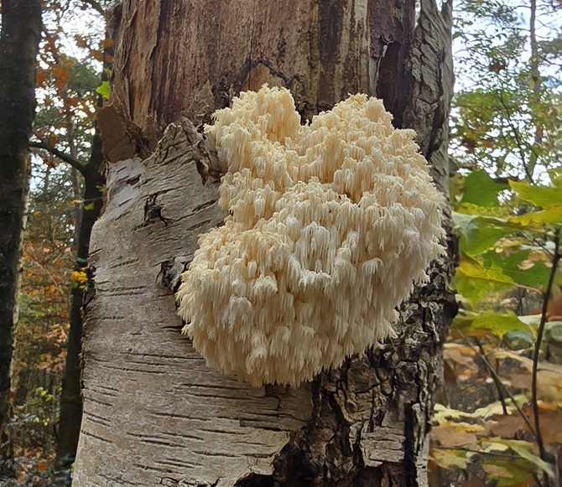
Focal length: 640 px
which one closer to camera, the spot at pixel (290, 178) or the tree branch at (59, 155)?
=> The spot at pixel (290, 178) is nearer the lens.
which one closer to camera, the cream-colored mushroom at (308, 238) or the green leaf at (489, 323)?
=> The cream-colored mushroom is nearer the lens.
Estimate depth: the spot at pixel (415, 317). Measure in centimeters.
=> That's 59.2 centimetres.
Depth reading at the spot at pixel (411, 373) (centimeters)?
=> 57.5 centimetres.
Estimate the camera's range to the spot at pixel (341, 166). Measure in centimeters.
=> Looks like 52.7 centimetres.
